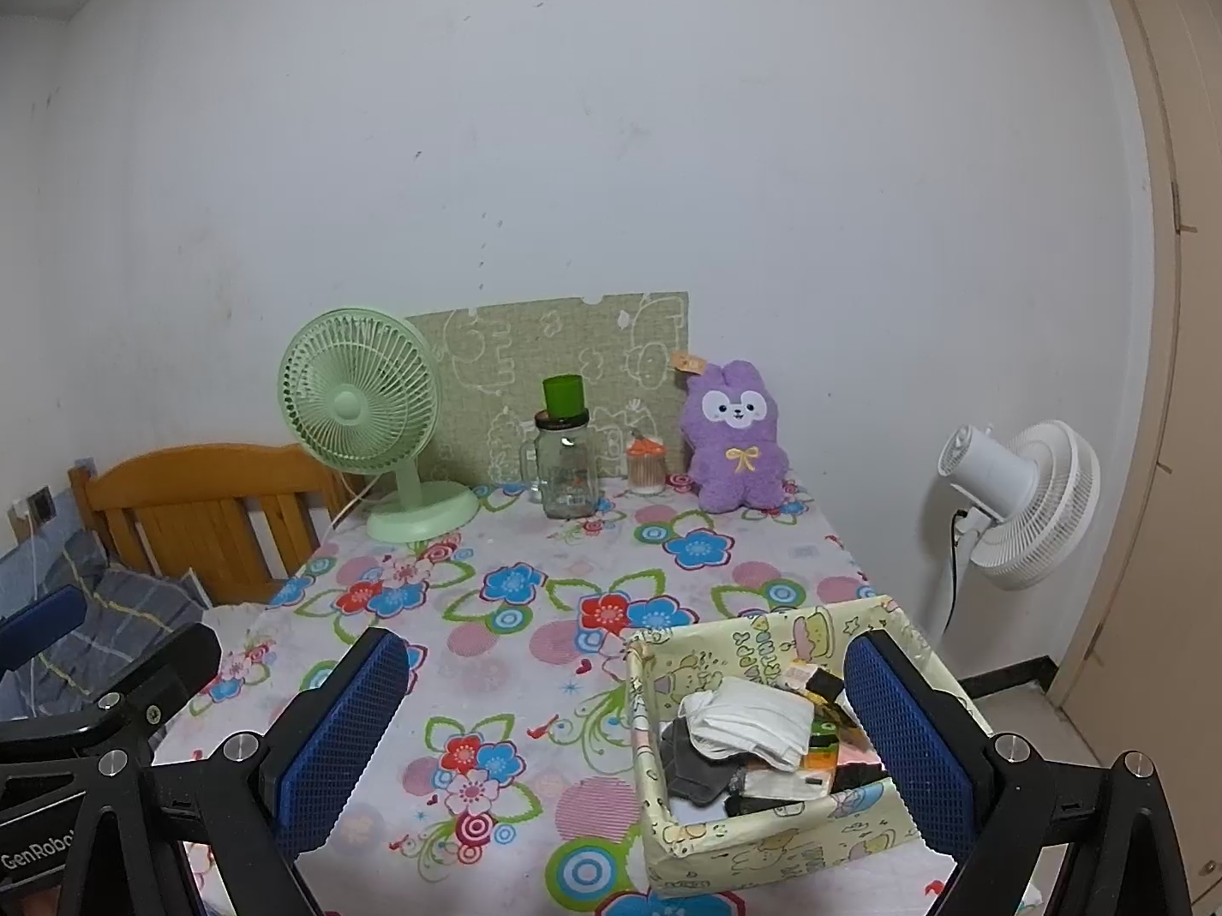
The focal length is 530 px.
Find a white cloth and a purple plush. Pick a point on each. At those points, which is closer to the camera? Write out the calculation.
White cloth: pixel (764, 721), depth: about 26.3 cm
Purple plush: pixel (740, 463), depth: about 68.1 cm
Comparison: 26.3 < 68.1
Closer: white cloth
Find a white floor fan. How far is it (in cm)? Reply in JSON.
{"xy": [1031, 489], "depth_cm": 63.3}
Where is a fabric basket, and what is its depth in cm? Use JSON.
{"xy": [755, 849], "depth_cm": 20.7}
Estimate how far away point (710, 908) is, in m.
0.233
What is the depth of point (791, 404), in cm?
79.3
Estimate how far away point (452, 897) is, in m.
0.241
